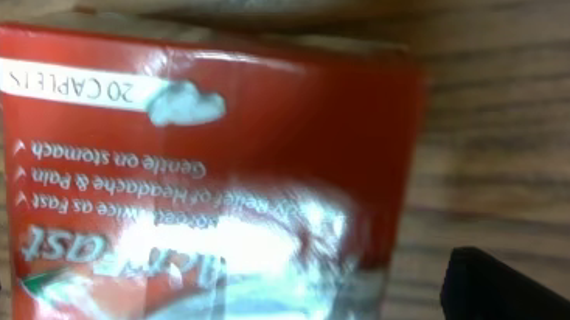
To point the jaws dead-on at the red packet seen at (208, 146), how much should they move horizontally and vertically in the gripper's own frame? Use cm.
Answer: Left 0.0 cm; up 2.9 cm
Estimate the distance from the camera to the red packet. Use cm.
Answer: 8.1 cm
